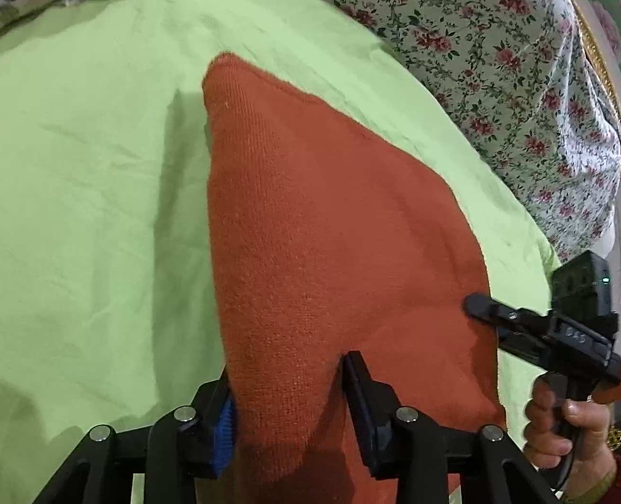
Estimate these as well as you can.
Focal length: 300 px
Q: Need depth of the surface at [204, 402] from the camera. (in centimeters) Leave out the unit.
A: 7.7
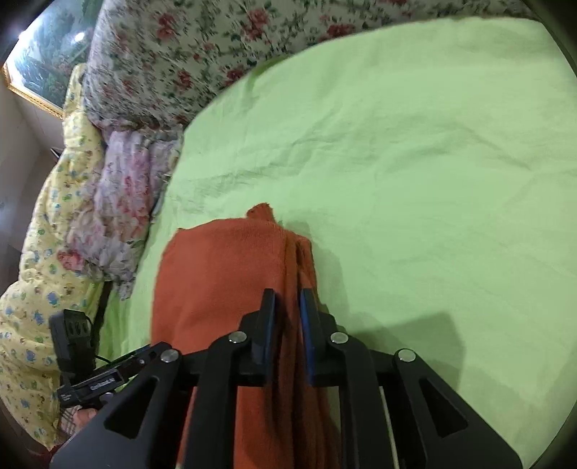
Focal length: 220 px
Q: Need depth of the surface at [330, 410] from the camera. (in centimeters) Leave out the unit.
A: 10.6
